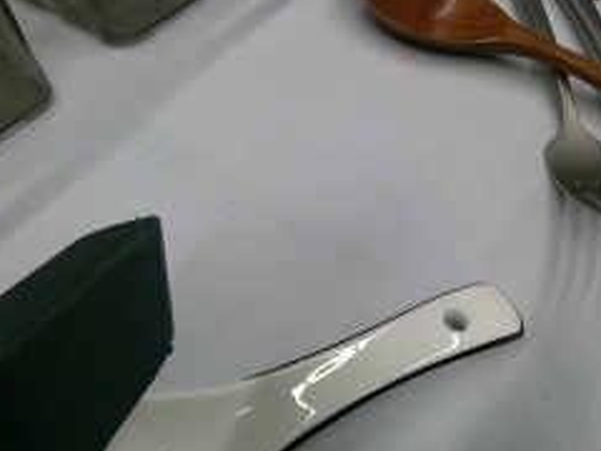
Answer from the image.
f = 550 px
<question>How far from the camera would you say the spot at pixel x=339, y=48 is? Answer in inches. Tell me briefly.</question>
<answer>8.1 in, roughly.</answer>
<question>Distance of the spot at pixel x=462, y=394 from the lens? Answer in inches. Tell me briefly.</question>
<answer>Approximately 5.0 in.</answer>
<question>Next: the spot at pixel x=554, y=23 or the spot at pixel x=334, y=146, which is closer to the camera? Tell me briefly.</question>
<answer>Should be the spot at pixel x=334, y=146.</answer>
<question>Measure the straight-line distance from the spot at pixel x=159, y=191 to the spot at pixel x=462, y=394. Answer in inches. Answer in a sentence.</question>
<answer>It comes to 4.1 in.</answer>
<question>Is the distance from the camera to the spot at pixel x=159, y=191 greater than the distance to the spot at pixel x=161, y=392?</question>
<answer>yes</answer>
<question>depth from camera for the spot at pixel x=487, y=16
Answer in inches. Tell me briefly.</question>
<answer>About 7.5 in.</answer>
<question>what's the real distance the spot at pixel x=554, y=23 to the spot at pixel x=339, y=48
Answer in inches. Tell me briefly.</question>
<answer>approx 3.6 in</answer>
